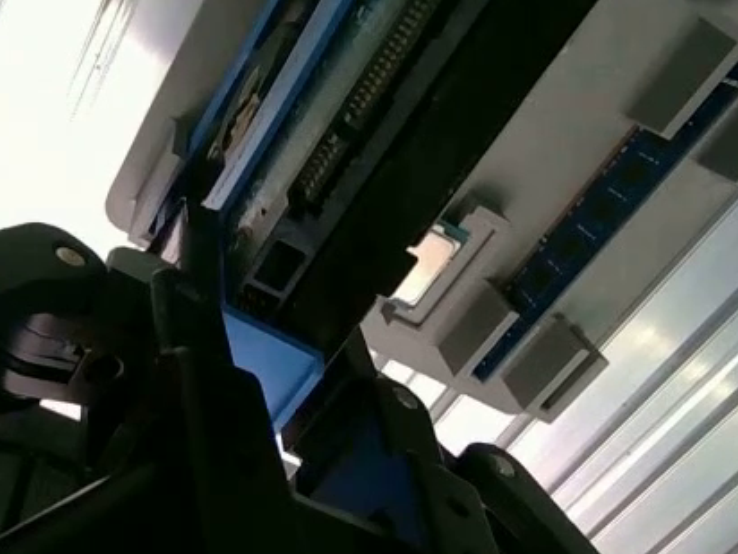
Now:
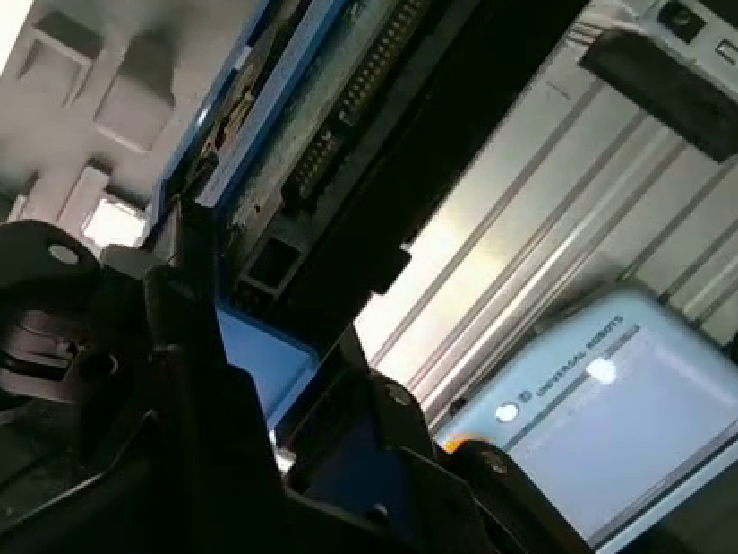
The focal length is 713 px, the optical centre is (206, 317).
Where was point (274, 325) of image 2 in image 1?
moved
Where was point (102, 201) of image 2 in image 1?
hidden
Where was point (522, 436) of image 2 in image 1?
out of view
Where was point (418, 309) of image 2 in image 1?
out of view
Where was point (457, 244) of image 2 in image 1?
out of view
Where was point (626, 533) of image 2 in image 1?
out of view
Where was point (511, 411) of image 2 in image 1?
out of view
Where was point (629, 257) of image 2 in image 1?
out of view
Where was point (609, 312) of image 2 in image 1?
out of view
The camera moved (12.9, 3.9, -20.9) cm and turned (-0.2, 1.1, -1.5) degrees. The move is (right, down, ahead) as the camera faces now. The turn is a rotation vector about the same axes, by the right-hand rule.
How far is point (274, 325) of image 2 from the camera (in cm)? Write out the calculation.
Match in image 1: it moved, so can't triangulate
Estimated depth ≈ 13.2 cm
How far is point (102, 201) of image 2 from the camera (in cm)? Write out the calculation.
Match in image 1: hidden, so can't triangulate
Estimated depth ≈ 46.6 cm
